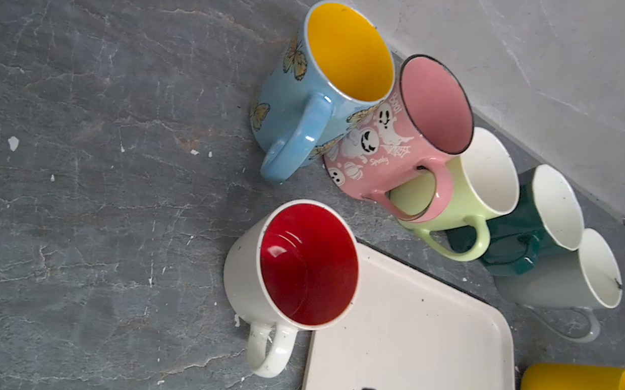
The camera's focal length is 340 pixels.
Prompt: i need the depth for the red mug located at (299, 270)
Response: I'd say 11.9 inches.

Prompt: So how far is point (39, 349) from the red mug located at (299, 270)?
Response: About 7.8 inches.

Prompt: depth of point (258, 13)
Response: It's about 15.5 inches away.

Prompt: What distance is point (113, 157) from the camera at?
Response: It's roughly 10.3 inches from the lens.

